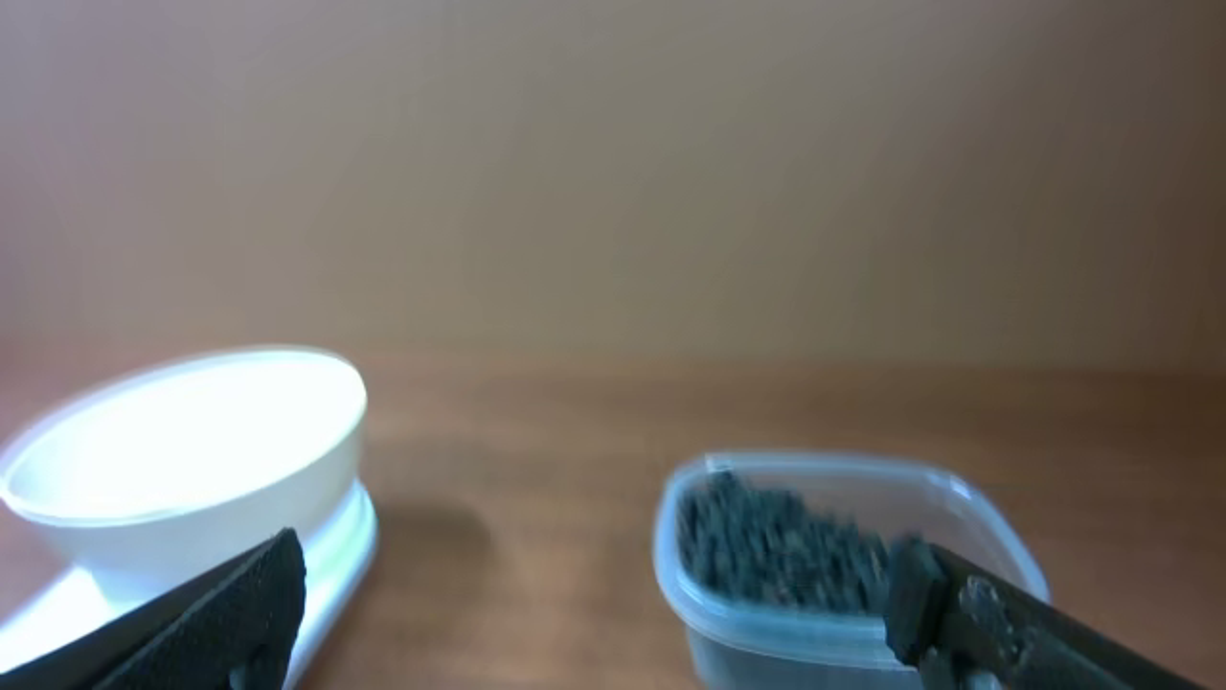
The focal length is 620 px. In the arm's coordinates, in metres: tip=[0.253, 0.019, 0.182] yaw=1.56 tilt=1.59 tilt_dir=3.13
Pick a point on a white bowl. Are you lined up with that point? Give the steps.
White bowl: pixel (194, 459)
Going straight down, the gripper lands: below the picture
Offset right in the picture ≈ -0.263 m
Offset up in the picture ≈ 0.250 m
Picture right, in the arm's axes = (cos(yaw), sin(yaw)) = (cos(1.56), sin(1.56)) = (0.011, 1.000)
Picture up, in the arm's axes = (-sin(yaw), cos(yaw)) = (-1.000, 0.011)
Move = offset right × picture right + offset up × picture up = -0.263 × (0.011, 1.000) + 0.250 × (-1.000, 0.011) = (-0.253, -0.260) m
Goal = tip + move = (0.253, 0.019) + (-0.253, -0.260) = (0.000, -0.241) m
Distance to move = √((-0.253)² + (-0.260)²) = 0.363 m
Lined up (within 0.02 m)? 0.363 ≥ 0.02, so no
